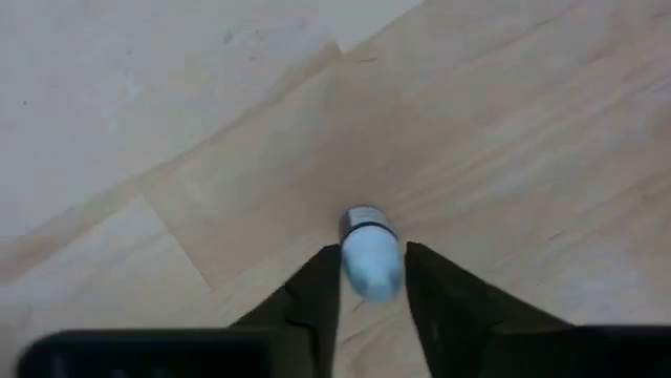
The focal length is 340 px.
narrower than 1.5 inches, the white-capped food coloring bottle @ (371, 257)? Return a boolean.
True
